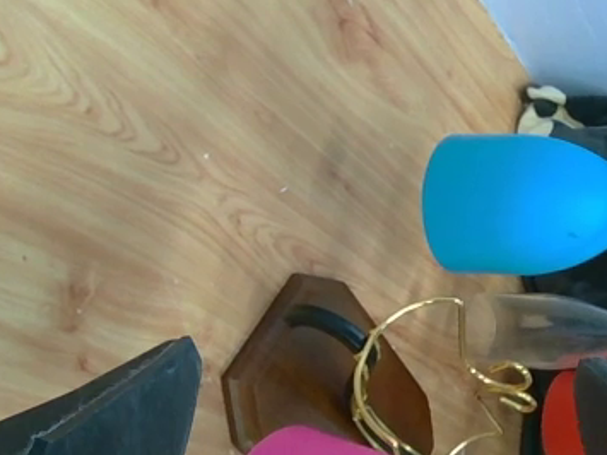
What's the distance from my viewpoint to the spot at pixel (4, 272), in mm? Format: JSON

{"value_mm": 333}

How far off is the spot at pixel (308, 77) from whoever took this picture, in mm? Format: JSON

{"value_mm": 482}

Between the spot at pixel (153, 298) and the spot at pixel (341, 421), which is at greater depth? Format: JSON

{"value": "spot at pixel (341, 421)"}

distance from the spot at pixel (341, 421) to the spot at pixel (24, 72), in mm? Format: JSON

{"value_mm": 287}

